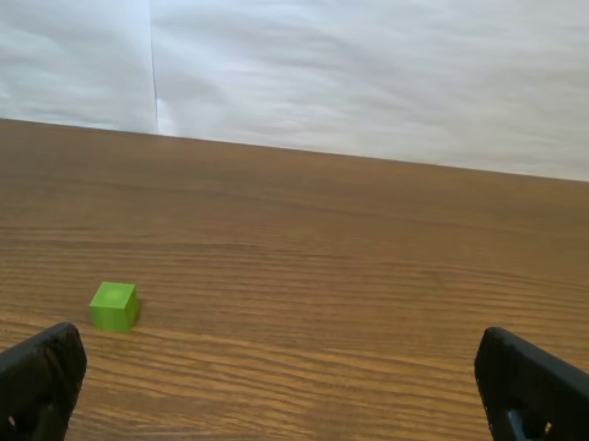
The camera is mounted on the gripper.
Is the spot at pixel [442, 257] nearer the camera than the spot at pixel [508, 346] is?
A. No B. Yes
Answer: A. No
Say the depth of the spot at pixel [285, 192].
A. 84.9 centimeters B. 51.5 centimeters
Answer: B. 51.5 centimeters
is the spot at pixel [417, 333] further away than 15 centimeters from cam
A. No B. Yes
Answer: B. Yes
From where this photo was taken, how far away is the spot at pixel [282, 189]?
A. 52.1 centimeters B. 463.6 centimeters C. 108.0 centimeters D. 223.7 centimeters
Answer: A. 52.1 centimeters
Give the depth of the spot at pixel [569, 151] relative to the camera.
A. 62.0 centimeters B. 99.2 centimeters
Answer: A. 62.0 centimeters
Using depth, how far is the spot at pixel [417, 333] from the spot at pixel [508, 346]?
A. 26.3 centimeters B. 39.7 centimeters
Answer: A. 26.3 centimeters
